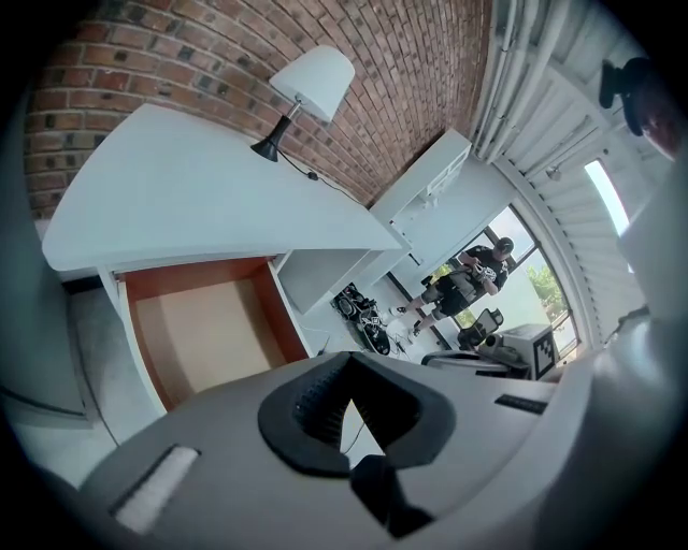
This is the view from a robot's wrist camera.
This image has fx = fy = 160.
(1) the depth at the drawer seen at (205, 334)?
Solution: About 259 millimeters.
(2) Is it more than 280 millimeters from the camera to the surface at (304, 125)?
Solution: Yes.
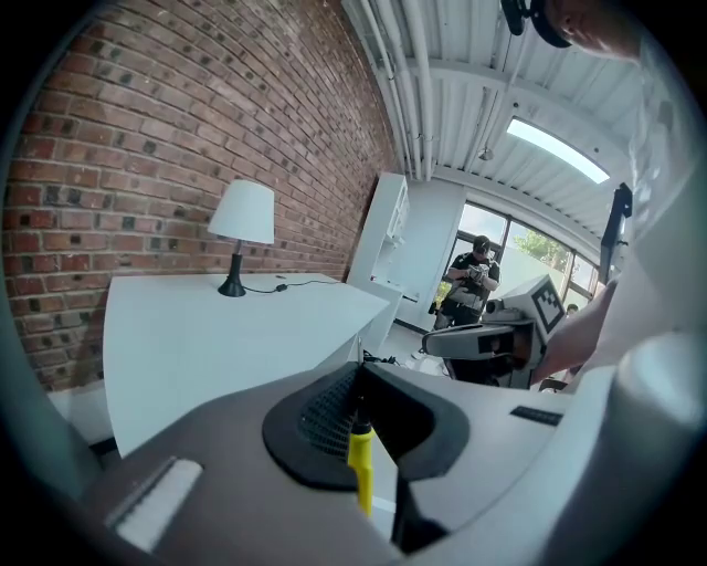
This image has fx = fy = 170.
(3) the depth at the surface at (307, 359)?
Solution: About 352 millimeters.
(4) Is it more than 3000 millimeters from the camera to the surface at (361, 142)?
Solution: No.
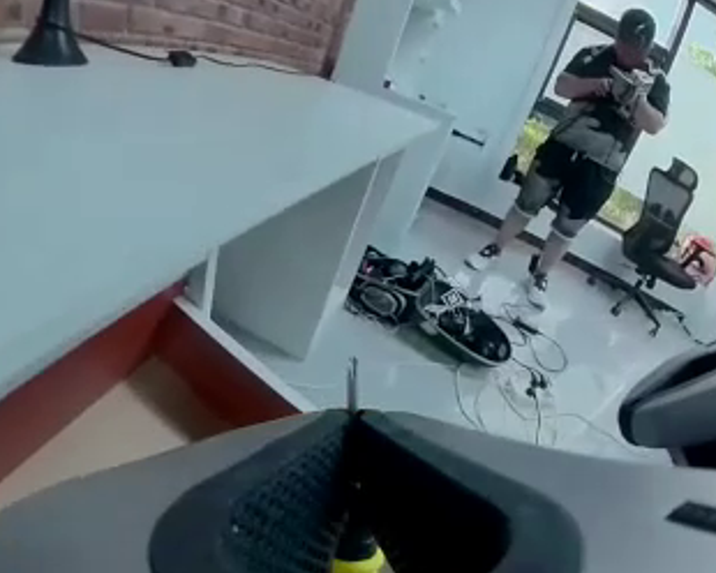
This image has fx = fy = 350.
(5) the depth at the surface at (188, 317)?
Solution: About 289 millimeters.
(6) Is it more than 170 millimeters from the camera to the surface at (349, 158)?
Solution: Yes.
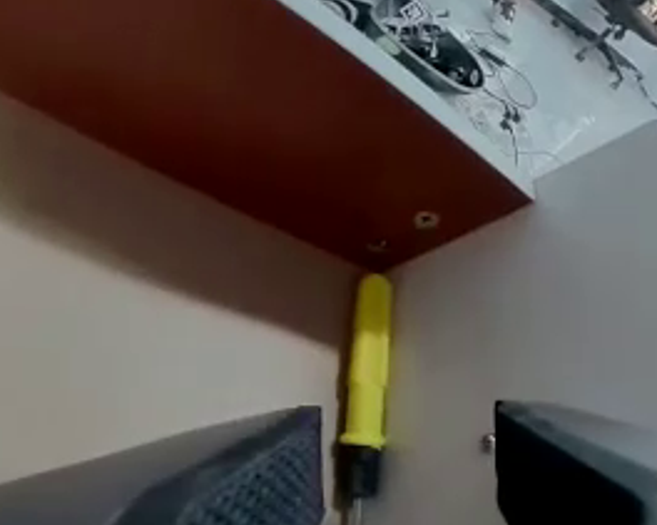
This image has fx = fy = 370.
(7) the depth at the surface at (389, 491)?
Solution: About 144 millimeters.
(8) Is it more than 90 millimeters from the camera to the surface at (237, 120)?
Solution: Yes.
